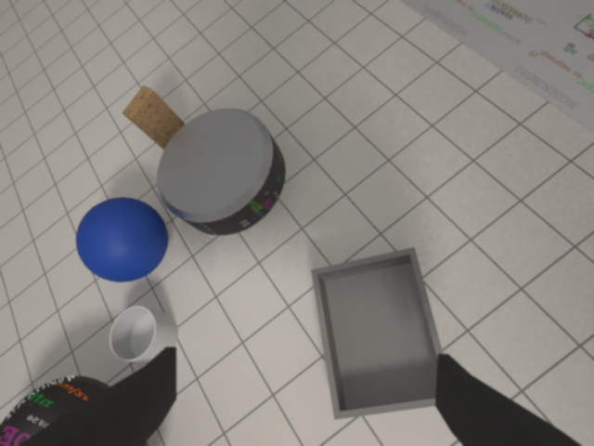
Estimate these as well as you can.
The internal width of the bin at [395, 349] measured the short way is 0.052 m.
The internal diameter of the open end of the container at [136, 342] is 0.031 m.
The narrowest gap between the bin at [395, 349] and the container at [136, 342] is 0.100 m.
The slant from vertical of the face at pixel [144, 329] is 90 deg.
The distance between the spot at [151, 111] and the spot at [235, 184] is 0.084 m.
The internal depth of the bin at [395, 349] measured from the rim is 0.018 m.
